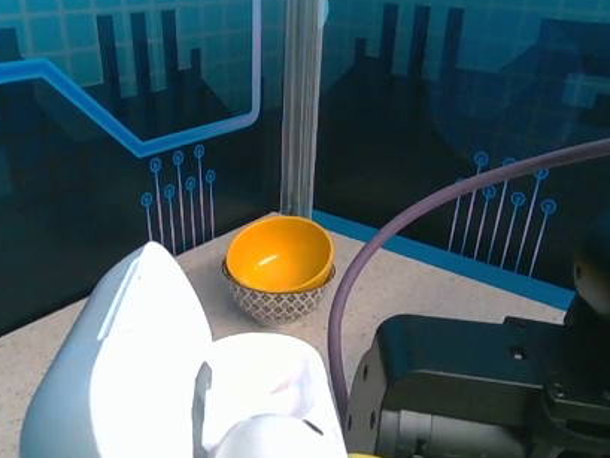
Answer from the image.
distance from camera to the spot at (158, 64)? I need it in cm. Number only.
66.5

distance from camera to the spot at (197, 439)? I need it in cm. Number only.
7.1

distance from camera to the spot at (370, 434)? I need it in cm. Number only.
20.1

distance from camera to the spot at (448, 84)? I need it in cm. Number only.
75.1

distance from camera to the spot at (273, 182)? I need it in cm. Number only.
90.1

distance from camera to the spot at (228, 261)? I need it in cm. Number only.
59.9

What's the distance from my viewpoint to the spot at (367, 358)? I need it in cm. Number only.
22.5

